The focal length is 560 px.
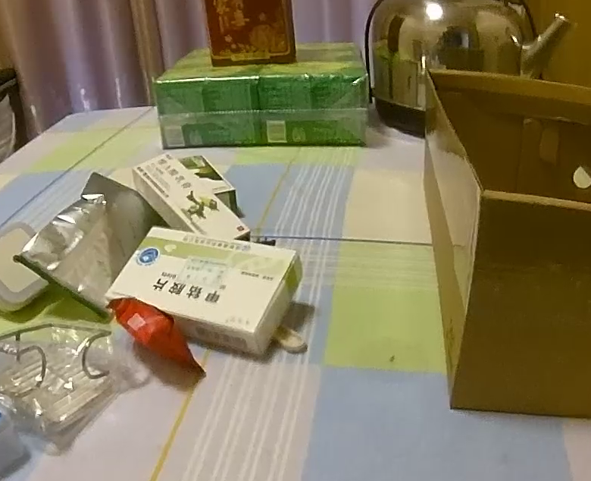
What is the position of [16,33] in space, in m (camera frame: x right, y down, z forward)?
(-0.833, -0.701, 1.565)

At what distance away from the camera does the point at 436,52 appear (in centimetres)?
69.4

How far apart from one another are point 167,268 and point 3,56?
162.5cm

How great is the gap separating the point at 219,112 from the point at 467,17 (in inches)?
13.52

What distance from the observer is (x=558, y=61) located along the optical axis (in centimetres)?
79.4

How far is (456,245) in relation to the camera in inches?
12.62

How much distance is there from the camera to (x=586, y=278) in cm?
25.1

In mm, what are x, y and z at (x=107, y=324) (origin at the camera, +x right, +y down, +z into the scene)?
(-132, 57, 383)

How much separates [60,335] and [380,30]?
59.3 cm

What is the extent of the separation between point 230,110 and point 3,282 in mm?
377

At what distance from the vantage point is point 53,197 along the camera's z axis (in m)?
0.603

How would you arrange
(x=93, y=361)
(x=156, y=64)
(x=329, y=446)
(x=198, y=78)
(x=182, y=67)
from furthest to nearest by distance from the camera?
(x=156, y=64) → (x=182, y=67) → (x=198, y=78) → (x=93, y=361) → (x=329, y=446)

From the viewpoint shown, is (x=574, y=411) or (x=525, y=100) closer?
(x=574, y=411)

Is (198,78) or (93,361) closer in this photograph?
(93,361)

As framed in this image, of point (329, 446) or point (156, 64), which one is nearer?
point (329, 446)

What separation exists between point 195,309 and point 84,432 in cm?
10.3

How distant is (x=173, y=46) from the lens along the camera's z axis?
1.586m

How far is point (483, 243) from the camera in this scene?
0.254 m

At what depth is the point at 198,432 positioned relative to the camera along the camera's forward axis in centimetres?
28.9

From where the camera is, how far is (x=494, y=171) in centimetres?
55.6

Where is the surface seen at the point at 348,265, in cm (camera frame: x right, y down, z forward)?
(4.2, 1.9, 44.6)

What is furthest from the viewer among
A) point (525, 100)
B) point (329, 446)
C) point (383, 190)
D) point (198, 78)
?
point (198, 78)

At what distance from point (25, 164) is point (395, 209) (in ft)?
1.625
